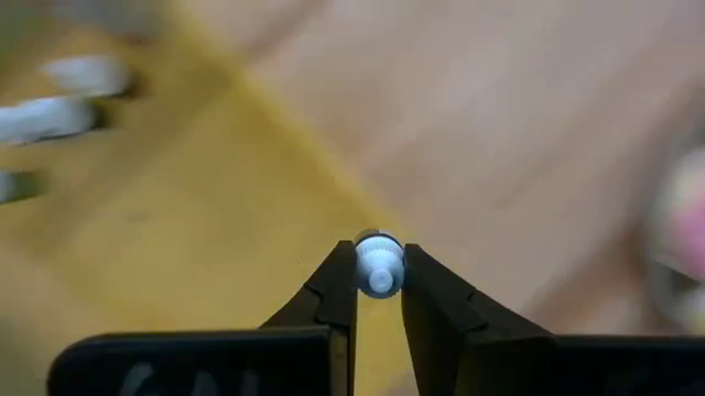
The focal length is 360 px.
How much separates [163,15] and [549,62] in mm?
220

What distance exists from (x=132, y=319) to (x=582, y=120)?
30.5cm

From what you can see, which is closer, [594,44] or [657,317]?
[594,44]

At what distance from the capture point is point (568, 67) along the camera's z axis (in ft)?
0.689

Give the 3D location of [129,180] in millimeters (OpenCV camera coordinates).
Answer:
(-132, -12, 207)

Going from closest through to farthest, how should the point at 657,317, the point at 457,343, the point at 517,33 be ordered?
1. the point at 457,343
2. the point at 517,33
3. the point at 657,317

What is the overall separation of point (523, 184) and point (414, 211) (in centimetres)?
7.0

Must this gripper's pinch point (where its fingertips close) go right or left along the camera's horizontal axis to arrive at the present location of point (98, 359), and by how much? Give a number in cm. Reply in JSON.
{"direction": "left", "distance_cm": 3.6}

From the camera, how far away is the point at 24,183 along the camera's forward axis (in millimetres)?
202

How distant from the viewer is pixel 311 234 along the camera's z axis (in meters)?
0.219

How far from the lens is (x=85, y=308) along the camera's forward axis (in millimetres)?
219

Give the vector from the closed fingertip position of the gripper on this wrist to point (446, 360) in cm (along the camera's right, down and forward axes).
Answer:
(0.8, 1.2, -4.0)

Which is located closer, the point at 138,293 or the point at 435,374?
the point at 435,374

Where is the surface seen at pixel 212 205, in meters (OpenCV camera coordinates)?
(-0.085, 0.002, 0.212)

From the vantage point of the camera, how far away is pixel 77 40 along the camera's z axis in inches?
7.54

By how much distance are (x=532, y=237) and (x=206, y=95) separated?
8.51 inches

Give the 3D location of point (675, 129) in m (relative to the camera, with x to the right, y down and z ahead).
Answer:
(0.200, -0.045, 0.220)

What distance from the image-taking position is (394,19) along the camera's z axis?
0.199m

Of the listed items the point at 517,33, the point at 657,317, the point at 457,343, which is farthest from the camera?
the point at 657,317

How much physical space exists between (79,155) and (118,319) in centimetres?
10.3

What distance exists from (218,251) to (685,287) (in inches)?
11.27

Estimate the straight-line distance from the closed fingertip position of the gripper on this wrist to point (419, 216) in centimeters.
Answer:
11.5

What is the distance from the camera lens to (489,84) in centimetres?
20.9

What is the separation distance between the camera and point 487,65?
207mm

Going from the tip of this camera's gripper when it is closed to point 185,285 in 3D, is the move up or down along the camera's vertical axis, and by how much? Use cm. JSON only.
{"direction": "down", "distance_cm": 3.3}

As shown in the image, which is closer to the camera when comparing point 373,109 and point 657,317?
point 373,109

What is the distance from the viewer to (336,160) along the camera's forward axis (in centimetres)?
21.1
